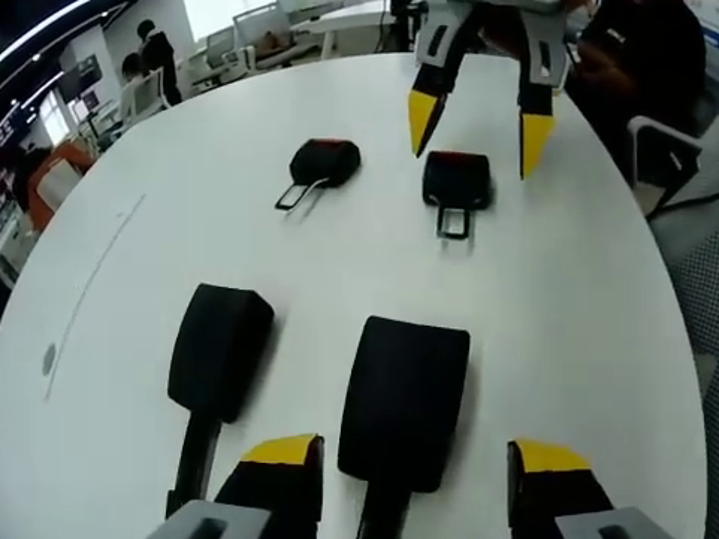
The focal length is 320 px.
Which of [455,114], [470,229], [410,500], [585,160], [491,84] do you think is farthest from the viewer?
[491,84]

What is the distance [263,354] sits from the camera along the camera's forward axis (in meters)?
0.18

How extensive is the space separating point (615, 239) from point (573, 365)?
11.8 cm

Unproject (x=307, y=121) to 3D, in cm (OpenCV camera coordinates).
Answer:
(-7.2, -18.7, 36.8)

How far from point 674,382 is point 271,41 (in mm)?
2837

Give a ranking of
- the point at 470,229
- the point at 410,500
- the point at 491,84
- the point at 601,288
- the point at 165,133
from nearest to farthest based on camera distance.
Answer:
the point at 410,500
the point at 601,288
the point at 470,229
the point at 491,84
the point at 165,133

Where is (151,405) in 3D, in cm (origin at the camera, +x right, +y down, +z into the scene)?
(-15.3, 9.1, 17.5)

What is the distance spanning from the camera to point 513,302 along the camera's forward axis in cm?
17.3

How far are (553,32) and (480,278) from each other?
0.18 m

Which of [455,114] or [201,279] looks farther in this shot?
[455,114]

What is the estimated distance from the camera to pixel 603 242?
0.18 metres

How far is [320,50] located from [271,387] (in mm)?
2635

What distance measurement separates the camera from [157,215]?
315 millimetres

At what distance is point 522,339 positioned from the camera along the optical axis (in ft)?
0.52

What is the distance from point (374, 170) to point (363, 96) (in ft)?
0.63

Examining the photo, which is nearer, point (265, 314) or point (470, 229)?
point (265, 314)

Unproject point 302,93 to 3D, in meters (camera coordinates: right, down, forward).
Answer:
(-0.101, -0.281, 0.447)

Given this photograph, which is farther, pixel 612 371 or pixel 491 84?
pixel 491 84

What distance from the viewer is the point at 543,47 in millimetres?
147

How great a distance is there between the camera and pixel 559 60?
0.14 meters

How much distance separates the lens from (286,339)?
187 millimetres

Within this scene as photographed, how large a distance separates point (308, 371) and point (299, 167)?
17.1 cm

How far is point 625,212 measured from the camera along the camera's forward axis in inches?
7.75
